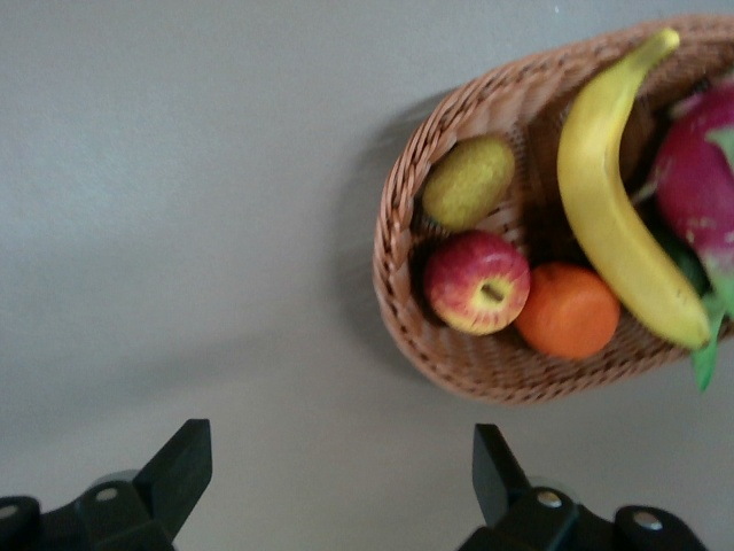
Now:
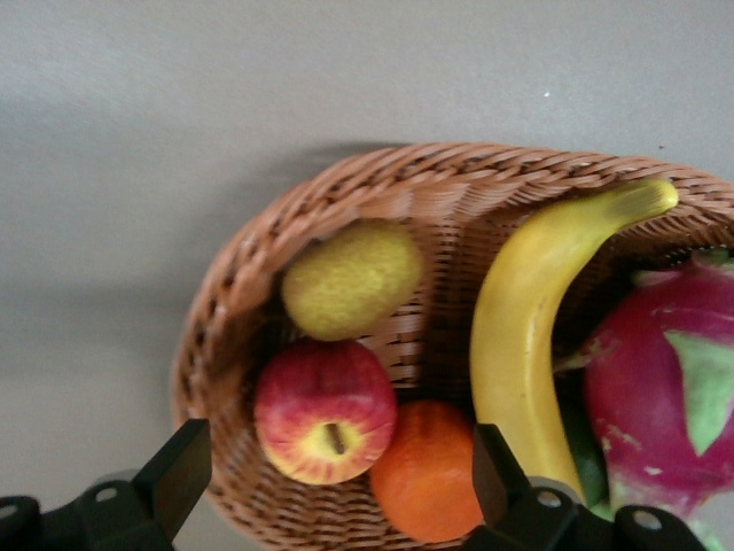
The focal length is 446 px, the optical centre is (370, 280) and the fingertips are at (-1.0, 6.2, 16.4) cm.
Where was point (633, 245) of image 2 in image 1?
[663, 96]
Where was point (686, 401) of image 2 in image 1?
out of view
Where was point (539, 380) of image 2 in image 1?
[623, 206]
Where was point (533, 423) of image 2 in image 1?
[628, 236]
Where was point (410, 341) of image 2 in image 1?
[514, 227]
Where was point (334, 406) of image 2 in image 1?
[486, 266]
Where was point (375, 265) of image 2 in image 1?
[484, 161]
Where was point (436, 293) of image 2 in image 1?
[522, 184]
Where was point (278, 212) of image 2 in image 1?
[411, 150]
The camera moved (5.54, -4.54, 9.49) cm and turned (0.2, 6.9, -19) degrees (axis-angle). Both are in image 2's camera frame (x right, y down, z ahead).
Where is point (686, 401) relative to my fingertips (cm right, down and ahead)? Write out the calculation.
Same point in image 1: out of view, so can't triangulate
Depth ≈ 18.9 cm
Right of the camera ≈ 13.6 cm
Down from the camera ≈ 5.2 cm
Offset = (right, down, depth) - fingertips = (13.6, 5.2, 18.9) - (-1.0, 6.2, 16.4) = (14.6, -1.0, 2.5) cm
If I closed now, would that point be between the fingertips? no
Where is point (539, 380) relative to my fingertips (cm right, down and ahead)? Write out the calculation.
Same point in image 1: (623, 206)
Lens distortion: small
With the camera's turn undone = (623, 206) rotated by (-0.2, -6.9, 19) degrees = (566, 285)
Shift in y = 285 - 380 = -95 px
Pixels from centre = 285 - 280 = 5 px
Depth = (focal length × move down - pixels from centre × move ahead) / shift = (446 × (-4.54) - 5 × 9.49) / (-95) = (-2024.84 - 47.45) / (-95) = -2072.29 / (-95) = 21.8 cm
Right of the camera = (x - centre x) × depth / focal length = (539 - 370) × 21.8 / 446 = 8.3 cm
Down from the camera = (y - centre y) × depth / focal length = (380 - 280) × 21.8 / 446 = 4.9 cm
Offset = (right, down, depth) - fingertips = (8.3, 4.9, 21.8) - (-1.0, 6.2, 16.4) = (9.3, -1.3, 5.4) cm
If I closed now, would that point be between the fingertips? no
